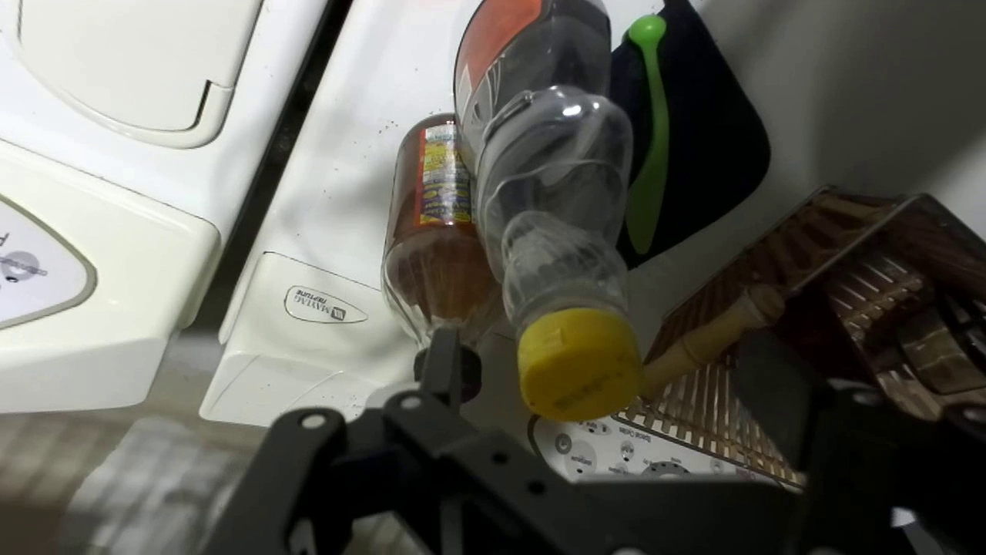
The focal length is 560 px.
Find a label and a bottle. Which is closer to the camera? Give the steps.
Label: at (313, 305), depth ≈ 44.4 cm
Bottle: at (545, 129), depth ≈ 20.9 cm
Comparison: 20.9 < 44.4
Answer: bottle
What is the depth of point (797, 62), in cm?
34.7
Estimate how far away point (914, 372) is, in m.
0.471
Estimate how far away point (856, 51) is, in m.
0.344
